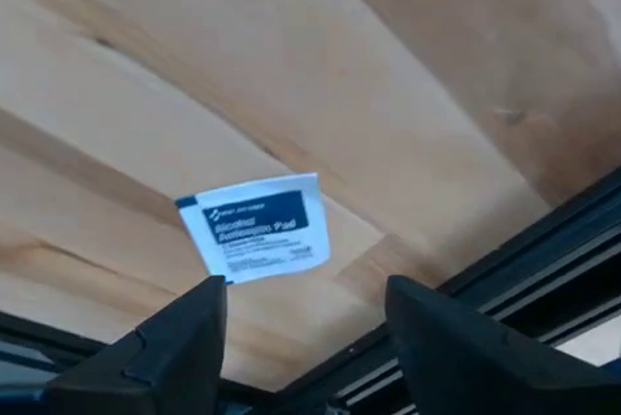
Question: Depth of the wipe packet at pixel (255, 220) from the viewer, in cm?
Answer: 16.1 centimetres

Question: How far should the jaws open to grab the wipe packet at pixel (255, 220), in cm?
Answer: 5.1 centimetres

